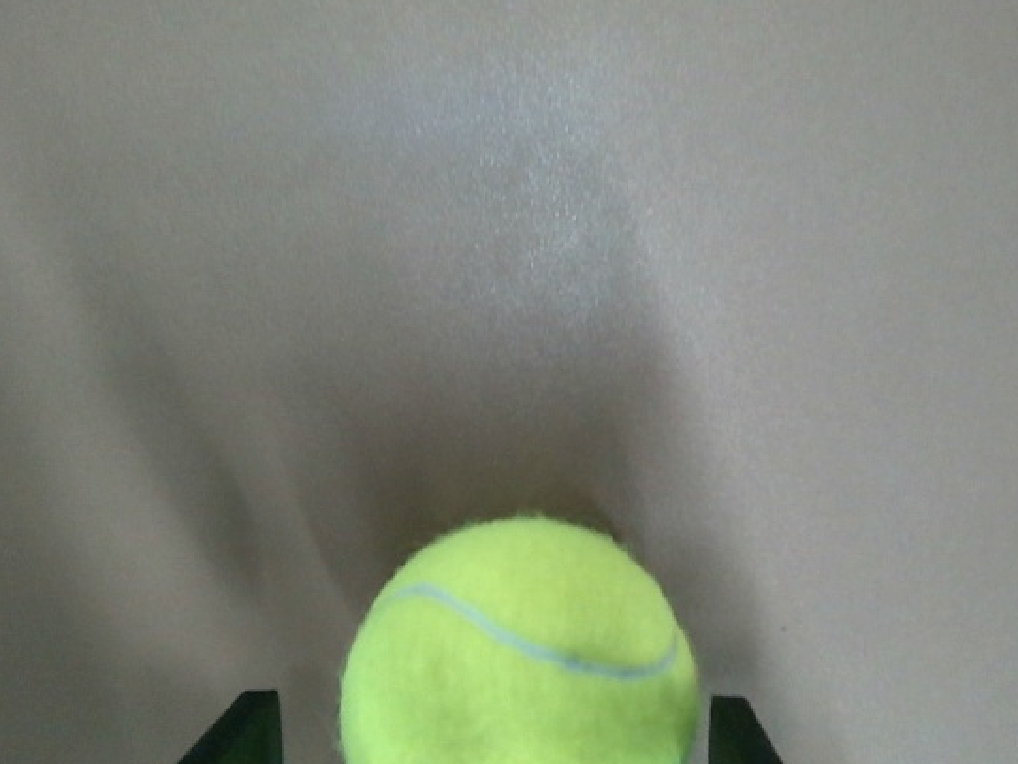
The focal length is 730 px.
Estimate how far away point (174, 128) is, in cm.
15.1
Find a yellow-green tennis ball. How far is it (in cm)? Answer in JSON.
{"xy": [522, 700], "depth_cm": 10.6}
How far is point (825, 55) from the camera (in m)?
0.154
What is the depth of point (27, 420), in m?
0.158
